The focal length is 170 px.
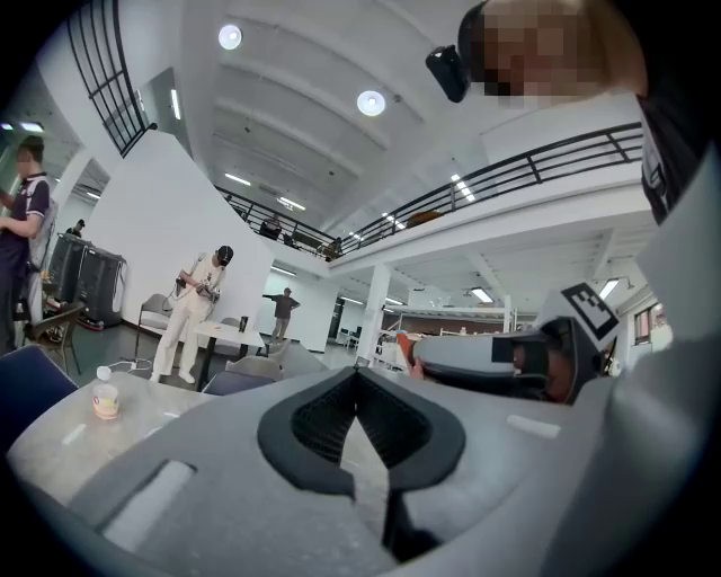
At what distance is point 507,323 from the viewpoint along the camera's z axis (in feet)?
4.225

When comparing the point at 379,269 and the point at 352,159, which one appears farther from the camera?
the point at 352,159

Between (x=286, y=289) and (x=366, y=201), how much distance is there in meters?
3.571

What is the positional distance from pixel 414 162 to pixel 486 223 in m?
2.983

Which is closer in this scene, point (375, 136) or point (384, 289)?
point (384, 289)

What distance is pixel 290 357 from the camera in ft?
12.701

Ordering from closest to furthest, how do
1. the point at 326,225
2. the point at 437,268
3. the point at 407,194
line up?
the point at 437,268 → the point at 407,194 → the point at 326,225

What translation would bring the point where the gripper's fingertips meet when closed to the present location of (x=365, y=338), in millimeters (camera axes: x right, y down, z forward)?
(122, 840, 2750)

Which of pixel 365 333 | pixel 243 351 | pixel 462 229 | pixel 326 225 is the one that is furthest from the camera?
pixel 326 225

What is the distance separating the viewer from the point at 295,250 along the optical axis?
4539 millimetres

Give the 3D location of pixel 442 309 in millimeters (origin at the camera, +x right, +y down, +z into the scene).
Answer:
(1015, 270, 1920)

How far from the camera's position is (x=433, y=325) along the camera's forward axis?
6847mm

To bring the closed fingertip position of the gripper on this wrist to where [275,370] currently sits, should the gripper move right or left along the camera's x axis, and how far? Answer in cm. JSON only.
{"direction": "left", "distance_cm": 66.2}

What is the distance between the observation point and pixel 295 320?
548.3cm

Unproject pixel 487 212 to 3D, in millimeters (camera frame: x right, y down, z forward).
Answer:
(1473, -852, 1575)

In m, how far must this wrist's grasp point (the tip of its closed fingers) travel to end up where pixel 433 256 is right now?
2.533

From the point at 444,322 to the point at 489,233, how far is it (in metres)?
5.744

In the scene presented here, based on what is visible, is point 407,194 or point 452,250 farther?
point 407,194

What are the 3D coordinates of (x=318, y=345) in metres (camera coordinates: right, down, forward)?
(-1.419, 2.090, 5.811)

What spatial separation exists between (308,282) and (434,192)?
4622mm

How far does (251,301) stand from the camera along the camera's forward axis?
262.4cm

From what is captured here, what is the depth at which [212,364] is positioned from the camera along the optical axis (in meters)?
1.628

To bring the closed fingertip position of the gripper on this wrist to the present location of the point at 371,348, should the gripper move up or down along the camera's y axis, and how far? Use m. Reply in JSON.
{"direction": "down", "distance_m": 0.992}

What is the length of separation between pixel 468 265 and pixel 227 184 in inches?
368.14

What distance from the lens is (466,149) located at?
3430mm

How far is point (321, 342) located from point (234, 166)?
782.6 cm

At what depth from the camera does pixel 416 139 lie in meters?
3.466
